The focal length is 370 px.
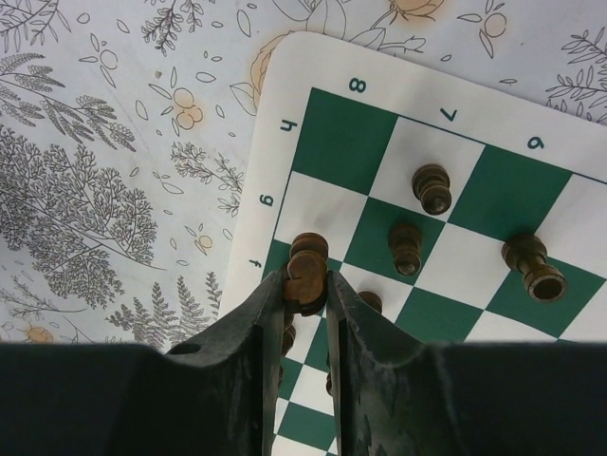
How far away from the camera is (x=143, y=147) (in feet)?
0.586

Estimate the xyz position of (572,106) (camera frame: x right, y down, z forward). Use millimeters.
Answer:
(101, -47, 139)

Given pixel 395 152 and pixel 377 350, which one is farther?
pixel 395 152

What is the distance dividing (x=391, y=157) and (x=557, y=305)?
0.353 ft

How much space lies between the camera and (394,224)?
0.172 metres

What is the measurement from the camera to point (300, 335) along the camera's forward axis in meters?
0.212

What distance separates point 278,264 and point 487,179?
0.106 m

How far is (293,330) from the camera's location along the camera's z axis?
0.209 metres

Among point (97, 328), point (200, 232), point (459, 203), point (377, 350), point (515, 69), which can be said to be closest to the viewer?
point (377, 350)

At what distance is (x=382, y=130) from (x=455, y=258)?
0.228 ft

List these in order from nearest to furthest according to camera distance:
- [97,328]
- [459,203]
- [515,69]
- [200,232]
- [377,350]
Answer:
[377,350], [515,69], [459,203], [200,232], [97,328]

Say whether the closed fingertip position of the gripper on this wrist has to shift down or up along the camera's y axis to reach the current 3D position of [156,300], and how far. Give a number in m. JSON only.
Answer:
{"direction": "down", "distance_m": 0.022}

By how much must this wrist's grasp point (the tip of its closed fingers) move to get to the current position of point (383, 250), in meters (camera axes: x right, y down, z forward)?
(0.038, -0.011, 0.029)

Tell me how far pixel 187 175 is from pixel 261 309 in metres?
0.104

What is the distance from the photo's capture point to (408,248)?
15.6cm

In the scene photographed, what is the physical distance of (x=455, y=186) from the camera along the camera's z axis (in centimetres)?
15.9

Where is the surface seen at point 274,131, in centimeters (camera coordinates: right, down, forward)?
(-1.4, -4.4, 16.2)

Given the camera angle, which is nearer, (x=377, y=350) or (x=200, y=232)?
(x=377, y=350)

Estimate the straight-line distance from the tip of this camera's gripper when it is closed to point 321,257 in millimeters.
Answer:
12

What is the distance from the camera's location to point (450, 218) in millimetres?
166

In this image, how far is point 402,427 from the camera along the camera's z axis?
0.052 meters

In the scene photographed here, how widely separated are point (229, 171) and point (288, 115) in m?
0.040

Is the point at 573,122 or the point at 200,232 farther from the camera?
the point at 200,232

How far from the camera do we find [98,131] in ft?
0.588

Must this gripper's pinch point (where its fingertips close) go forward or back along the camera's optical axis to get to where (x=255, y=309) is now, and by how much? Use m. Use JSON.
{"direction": "back", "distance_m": 0.047}

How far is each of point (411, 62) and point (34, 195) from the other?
0.206m

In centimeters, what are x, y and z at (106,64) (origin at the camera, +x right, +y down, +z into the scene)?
(-9.0, -7.5, 16.4)
